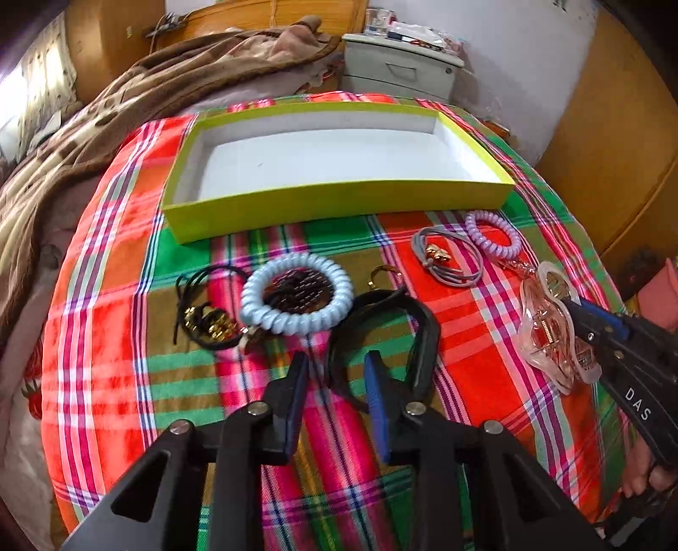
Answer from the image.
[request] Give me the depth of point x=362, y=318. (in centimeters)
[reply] roughly 13.4 centimeters
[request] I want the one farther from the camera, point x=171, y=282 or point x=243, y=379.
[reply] point x=171, y=282
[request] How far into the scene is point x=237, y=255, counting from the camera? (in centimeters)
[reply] roughly 15.4 centimeters
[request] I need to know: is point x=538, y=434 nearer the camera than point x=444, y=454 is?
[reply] nope
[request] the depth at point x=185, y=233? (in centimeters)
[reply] roughly 14.9 centimeters
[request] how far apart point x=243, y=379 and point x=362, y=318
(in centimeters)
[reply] roughly 6.9 centimeters
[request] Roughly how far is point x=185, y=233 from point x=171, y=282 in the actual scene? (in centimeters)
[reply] roughly 3.4 centimeters
